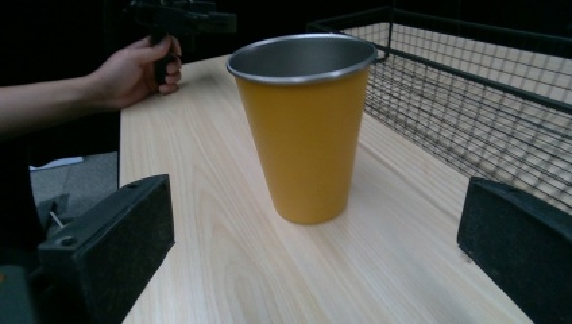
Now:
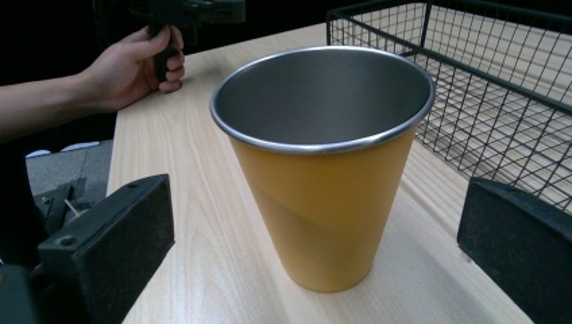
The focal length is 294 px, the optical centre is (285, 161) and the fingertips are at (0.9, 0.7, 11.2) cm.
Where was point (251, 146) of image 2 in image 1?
[255, 83]
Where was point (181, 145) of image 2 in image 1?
[183, 133]
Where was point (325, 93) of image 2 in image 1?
[306, 71]
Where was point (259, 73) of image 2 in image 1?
[258, 53]
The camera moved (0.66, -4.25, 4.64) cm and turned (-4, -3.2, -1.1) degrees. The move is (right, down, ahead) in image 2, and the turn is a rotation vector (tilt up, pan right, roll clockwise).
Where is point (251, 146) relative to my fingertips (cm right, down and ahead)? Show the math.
Match in image 1: (255, 83)
Lens distortion: small
Without the rotation = (255, 83) rotated by (4, 3.2, 1.1) degrees = (273, 61)
Disparity in y = 61 - 146 = -85 px
Pixels from centre = 61 - 161 = -100 px
Depth = (focal length * move down - pixels from centre * move ahead) / disparity = (294 * (-4.25) - (-100) * 4.64) / (-85) = (-1249.5 - (-464)) / (-85) = -785.5 / (-85) = 9.2 cm
Right of the camera = (x - centre x) * depth / focal length = (251 - 285) * 9.2 / 294 = -1.1 cm
Down from the camera = (y - centre y) * depth / focal length = (146 - 161) * 9.2 / 294 = -0.5 cm
From the fingertips = (right, down, depth) - fingertips = (-1.1, -0.5, 9.2) - (0.9, 0.7, 11.2) = (-2.0, -1.2, -2.0) cm
Between the fingers? maybe
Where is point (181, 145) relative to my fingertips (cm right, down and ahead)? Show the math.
Match in image 1: (183, 133)
Lens distortion: small
Without the rotation = (183, 133) rotated by (4, 3.2, 1.1) degrees = (201, 111)
Disparity in y = 111 - 145 = -34 px
Pixels from centre = 111 - 161 = -50 px
Depth = (focal length * move down - pixels from centre * move ahead) / disparity = (294 * (-4.25) - (-50) * 4.64) / (-34) = (-1249.5 - (-232)) / (-34) = -1017.5 / (-34) = 29.9 cm
Right of the camera = (x - centre x) * depth / focal length = (181 - 285) * 29.9 / 294 = -10.6 cm
Down from the camera = (y - centre y) * depth / focal length = (145 - 161) * 29.9 / 294 = -1.6 cm
From the fingertips = (right, down, depth) - fingertips = (-10.6, -1.6, 29.9) - (0.9, 0.7, 11.2) = (-11.5, -2.3, 18.7) cm
Between the fingers? no
